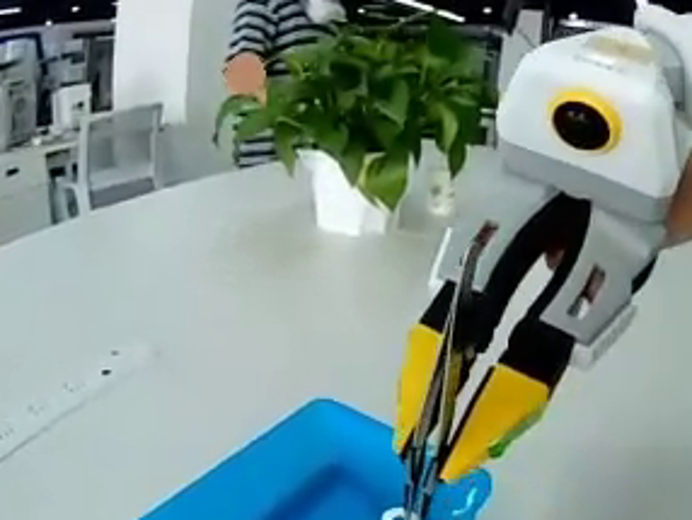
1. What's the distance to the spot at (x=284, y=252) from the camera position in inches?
~28.1 inches
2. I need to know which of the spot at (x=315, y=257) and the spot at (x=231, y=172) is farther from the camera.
the spot at (x=231, y=172)
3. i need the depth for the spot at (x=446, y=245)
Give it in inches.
~8.2 inches
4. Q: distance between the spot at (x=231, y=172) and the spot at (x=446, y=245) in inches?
~45.3 inches
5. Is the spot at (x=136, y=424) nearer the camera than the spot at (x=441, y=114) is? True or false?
true
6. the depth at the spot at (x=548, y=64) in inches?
~6.4 inches
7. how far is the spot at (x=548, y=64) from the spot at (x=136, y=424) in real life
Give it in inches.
~14.3 inches
